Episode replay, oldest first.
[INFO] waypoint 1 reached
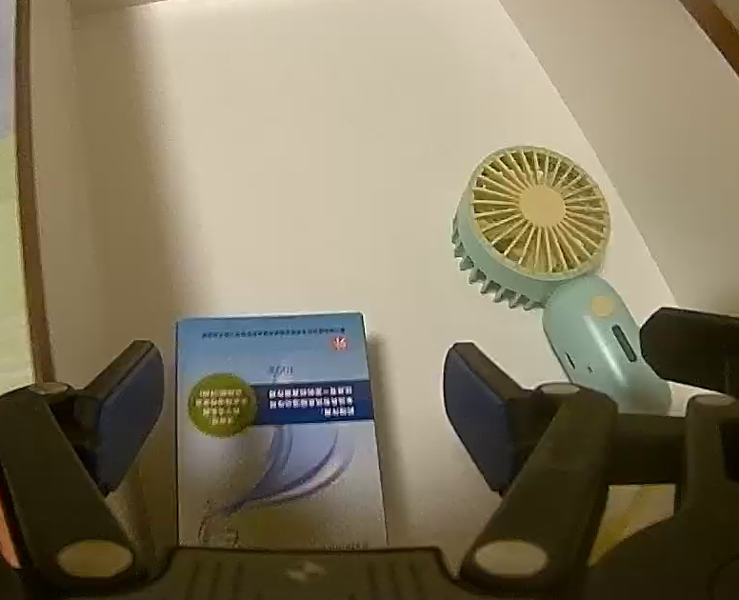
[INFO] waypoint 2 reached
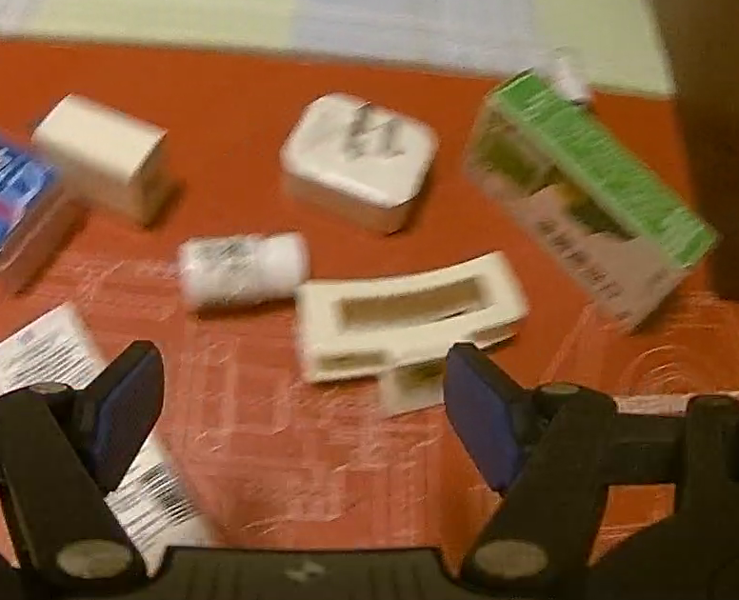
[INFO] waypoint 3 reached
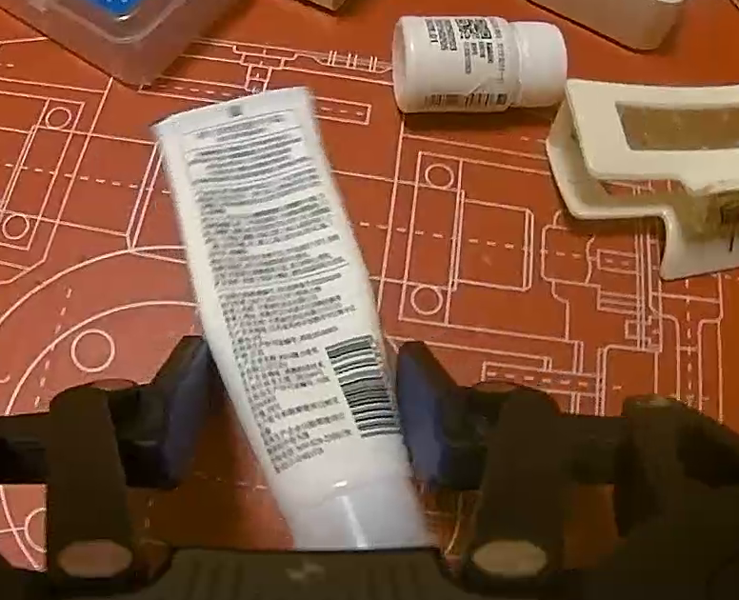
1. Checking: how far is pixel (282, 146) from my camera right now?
Somewhere near 17.5 centimeters.
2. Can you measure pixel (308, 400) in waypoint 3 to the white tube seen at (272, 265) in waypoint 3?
About 3.3 centimeters.
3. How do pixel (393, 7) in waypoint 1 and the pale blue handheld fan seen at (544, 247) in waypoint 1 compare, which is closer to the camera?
The pale blue handheld fan seen at (544, 247) in waypoint 1, it seems.
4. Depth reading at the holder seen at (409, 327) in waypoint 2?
That's 27.7 centimeters.
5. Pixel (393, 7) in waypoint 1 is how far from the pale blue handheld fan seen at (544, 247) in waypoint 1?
About 17.9 centimeters, straight-line.
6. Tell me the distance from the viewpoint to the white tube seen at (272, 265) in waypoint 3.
Maybe 16.2 centimeters.
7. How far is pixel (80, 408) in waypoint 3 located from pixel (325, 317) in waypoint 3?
roughly 7.1 centimeters
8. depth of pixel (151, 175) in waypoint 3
Roughly 18.9 centimeters.
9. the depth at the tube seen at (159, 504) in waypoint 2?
Estimated at 24.1 centimeters.
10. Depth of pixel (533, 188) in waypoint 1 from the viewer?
28.3 centimeters from the camera.
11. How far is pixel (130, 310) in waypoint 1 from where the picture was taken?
About 27.4 centimeters from the camera.
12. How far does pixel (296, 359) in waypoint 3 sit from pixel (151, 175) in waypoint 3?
Around 7.3 centimeters, point to point.
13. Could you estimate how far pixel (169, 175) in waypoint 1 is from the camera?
Approximately 30.4 centimeters.
